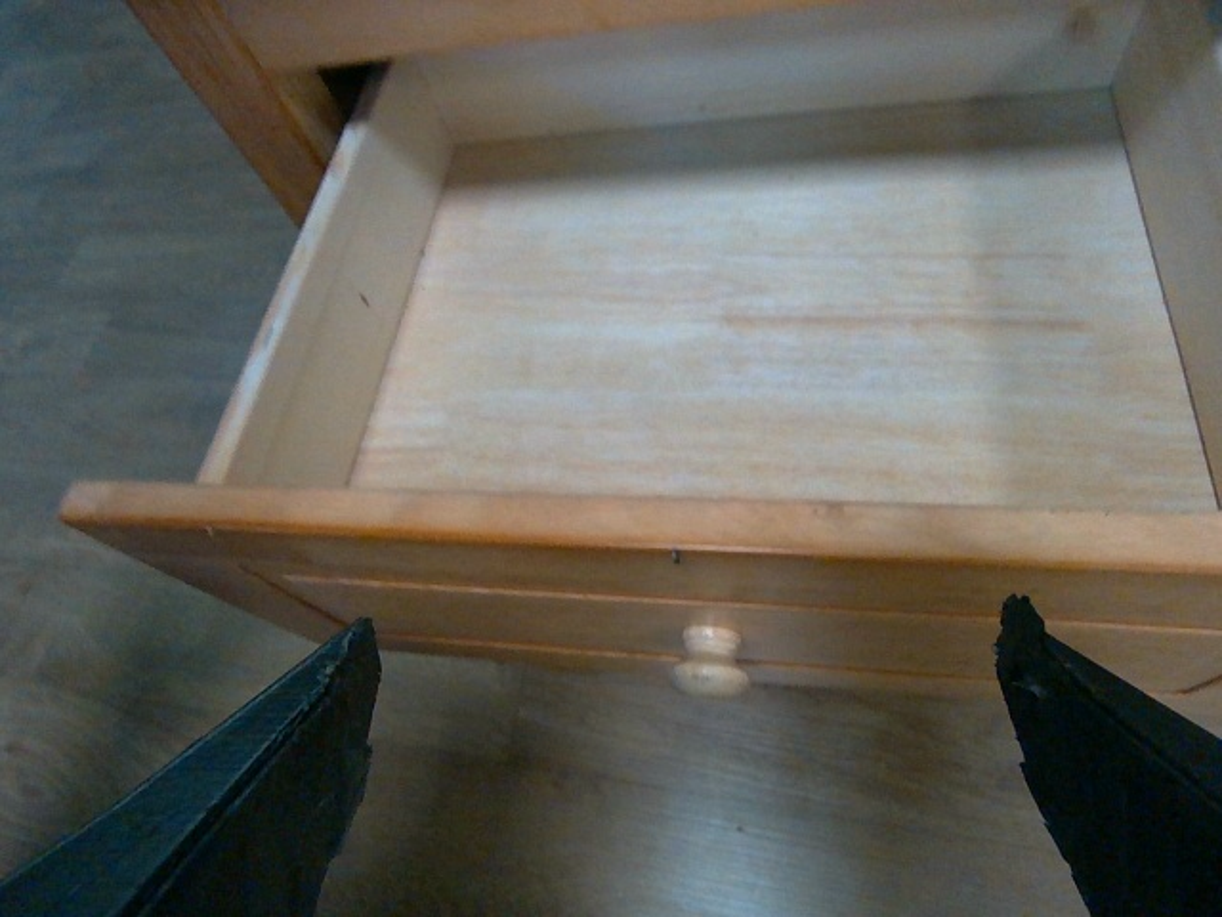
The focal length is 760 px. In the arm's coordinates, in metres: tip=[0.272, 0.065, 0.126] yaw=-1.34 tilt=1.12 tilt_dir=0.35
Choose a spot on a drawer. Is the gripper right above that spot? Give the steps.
Drawer: at (631, 522)
Going straight down, the gripper lands at: (788, 895)
Error right in the picture: about -0.018 m
Error up in the picture: about 0.054 m
Picture right, in the arm's axes = (cos(yaw), sin(yaw)) = (cos(-1.34), sin(-1.34)) = (0.229, -0.973)
Picture up, in the arm's axes = (-sin(yaw), cos(yaw)) = (0.973, 0.229)
Move = error right * picture right + error up * picture up = -0.018 * (0.229, -0.973) + 0.054 * (0.973, 0.229) = (0.048, 0.030) m
New position = tip + move = (0.272, 0.065) + (0.048, 0.030) = (0.320, 0.095) m
Distance to move = sqrt(0.048^2 + 0.030^2) = 0.057 m
Lined up (within 0.02 m)? 0.057 >= 0.02, so no
